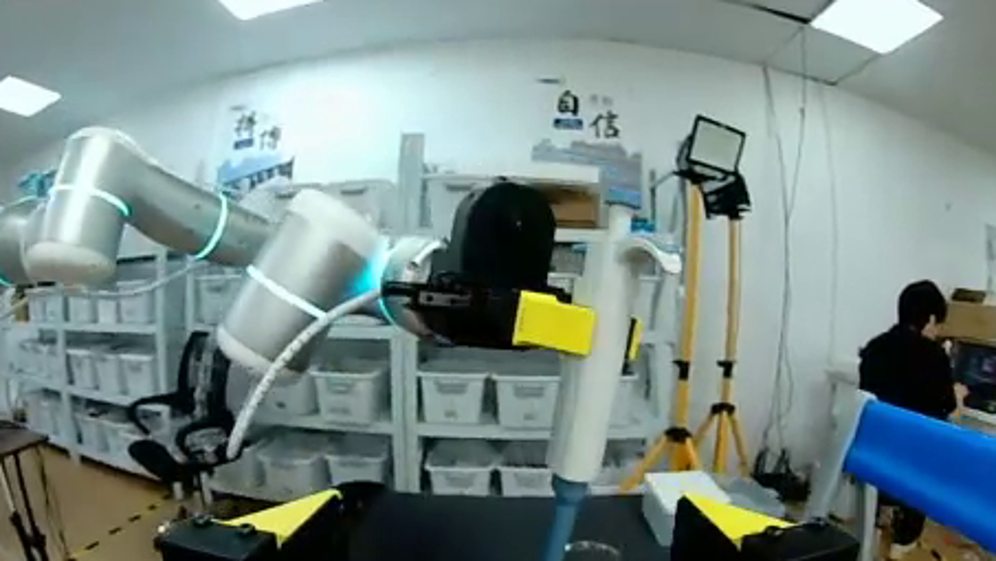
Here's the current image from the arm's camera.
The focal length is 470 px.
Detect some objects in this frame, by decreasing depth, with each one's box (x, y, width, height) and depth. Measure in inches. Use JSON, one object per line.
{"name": "white plastic bin", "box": [424, 440, 73, 55], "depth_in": 79.3}
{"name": "white plastic bin", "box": [499, 442, 55, 55], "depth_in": 78.8}
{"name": "white plastic bin", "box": [325, 436, 64, 50], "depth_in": 78.7}
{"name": "white plastic bin", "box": [117, 279, 39, 47], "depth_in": 77.3}
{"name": "white box", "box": [119, 350, 39, 50], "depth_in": 77.1}
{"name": "yellow tripod", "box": [695, 218, 55, 257], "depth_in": 77.1}
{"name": "white plastic bin", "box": [266, 372, 53, 46], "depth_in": 76.0}
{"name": "white plastic bin", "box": [418, 354, 70, 71], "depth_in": 75.4}
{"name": "white plastic bin", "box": [257, 433, 73, 69], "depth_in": 75.3}
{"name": "white plastic bin", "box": [310, 359, 77, 66], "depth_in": 73.8}
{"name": "white plastic bin", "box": [493, 354, 68, 75], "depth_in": 73.7}
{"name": "yellow tripod", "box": [620, 185, 84, 308], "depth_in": 70.8}
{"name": "white box", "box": [642, 471, 88, 77], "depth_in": 24.7}

